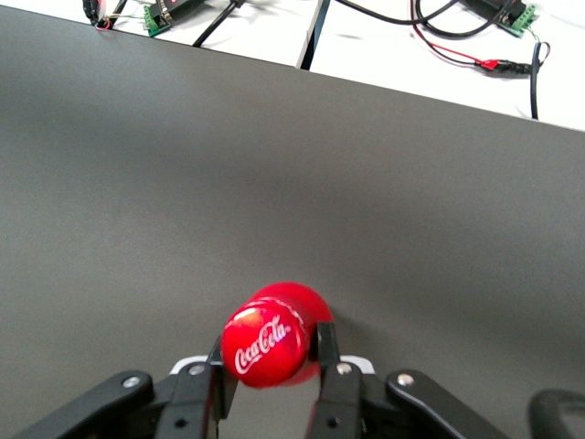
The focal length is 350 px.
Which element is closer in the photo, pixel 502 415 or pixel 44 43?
pixel 502 415

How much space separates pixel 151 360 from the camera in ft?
0.928

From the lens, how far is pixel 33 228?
1.041ft

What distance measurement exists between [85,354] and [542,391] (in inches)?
14.20

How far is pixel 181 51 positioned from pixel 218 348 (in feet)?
1.097

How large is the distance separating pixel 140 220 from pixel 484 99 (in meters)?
0.343

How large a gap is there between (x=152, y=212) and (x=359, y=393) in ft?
0.886

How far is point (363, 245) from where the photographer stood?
299 mm

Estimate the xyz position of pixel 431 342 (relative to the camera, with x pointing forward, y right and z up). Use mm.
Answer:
(277, 107, -97)

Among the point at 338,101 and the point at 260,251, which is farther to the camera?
the point at 338,101

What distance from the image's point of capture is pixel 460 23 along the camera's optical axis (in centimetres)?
36.5

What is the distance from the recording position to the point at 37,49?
370 mm

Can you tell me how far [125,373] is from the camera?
0.355 feet

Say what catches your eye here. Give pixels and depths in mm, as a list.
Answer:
- coke bottle [268,346]: 112 mm

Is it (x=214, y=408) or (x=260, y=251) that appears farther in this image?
(x=260, y=251)

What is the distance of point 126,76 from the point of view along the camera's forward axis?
1.167 feet

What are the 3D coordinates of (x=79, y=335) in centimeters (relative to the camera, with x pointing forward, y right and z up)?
(29.0, -18.0, -9.6)

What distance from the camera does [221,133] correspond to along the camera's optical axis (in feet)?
1.094
